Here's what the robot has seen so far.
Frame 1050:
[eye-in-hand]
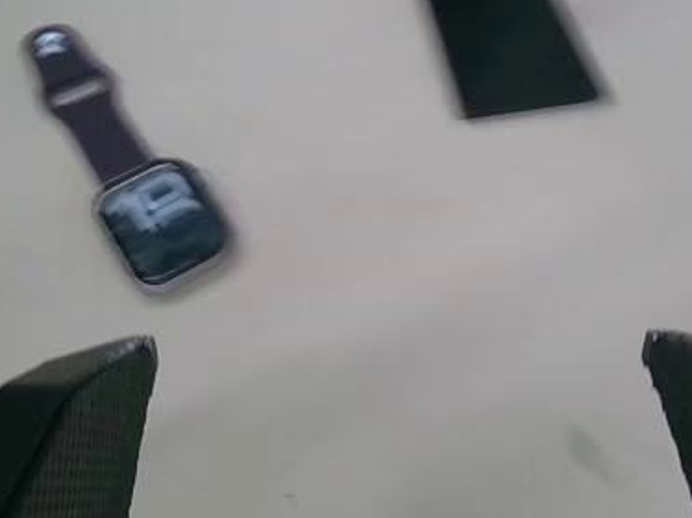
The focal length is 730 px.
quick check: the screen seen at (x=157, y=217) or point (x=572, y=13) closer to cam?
The screen seen at (x=157, y=217).
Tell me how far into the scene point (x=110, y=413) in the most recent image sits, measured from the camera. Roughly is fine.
I'd say 0.08 metres.
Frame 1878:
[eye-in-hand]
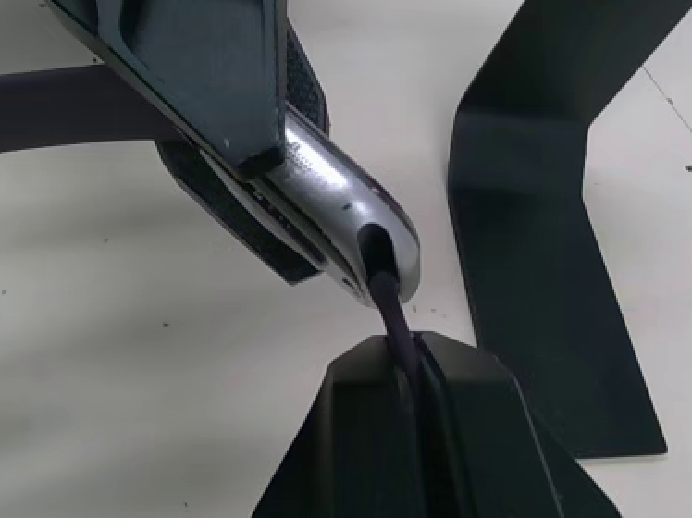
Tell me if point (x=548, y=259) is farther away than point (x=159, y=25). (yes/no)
yes
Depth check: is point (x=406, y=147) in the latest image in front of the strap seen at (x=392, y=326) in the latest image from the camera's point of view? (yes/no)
no
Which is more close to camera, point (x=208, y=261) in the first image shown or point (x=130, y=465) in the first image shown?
Looks like point (x=130, y=465) in the first image shown.
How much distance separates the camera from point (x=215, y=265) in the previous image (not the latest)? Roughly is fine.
Around 0.25 metres.
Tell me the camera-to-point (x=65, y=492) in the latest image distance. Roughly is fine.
About 0.18 metres from the camera.
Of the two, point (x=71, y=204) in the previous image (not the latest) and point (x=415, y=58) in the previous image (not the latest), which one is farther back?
Point (x=415, y=58) in the previous image (not the latest) is more distant.
